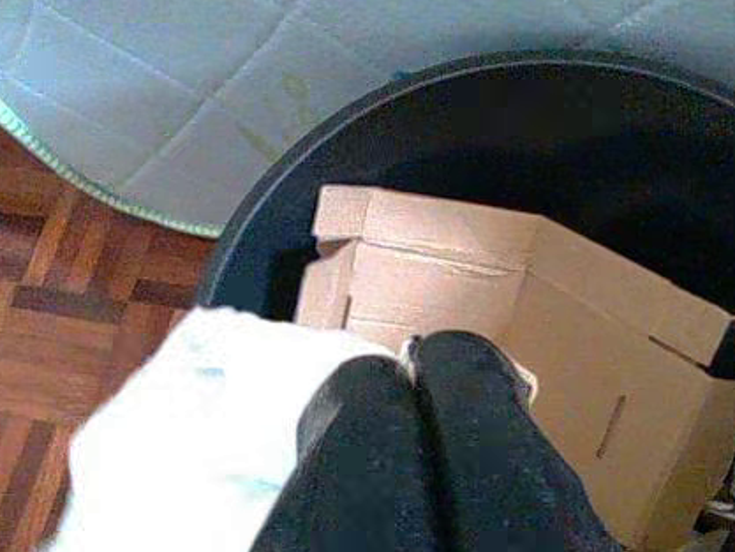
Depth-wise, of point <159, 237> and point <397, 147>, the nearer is point <397, 147>.
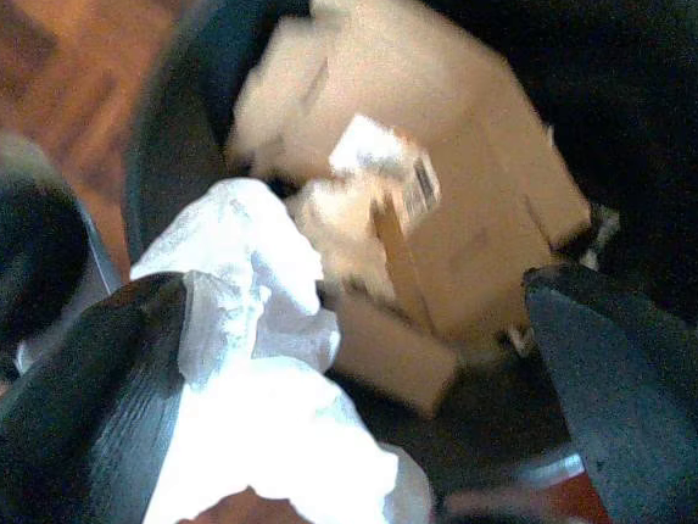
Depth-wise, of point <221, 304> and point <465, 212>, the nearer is point <221, 304>.
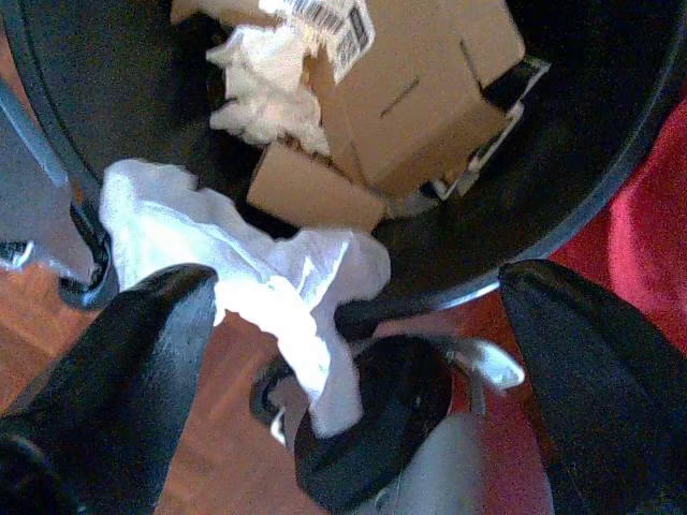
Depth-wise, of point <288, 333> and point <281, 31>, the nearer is point <288, 333>.
